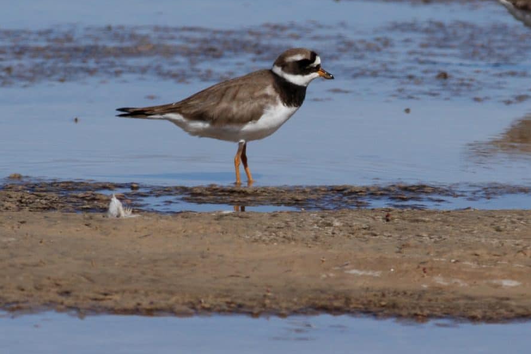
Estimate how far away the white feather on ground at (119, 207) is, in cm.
1651.6
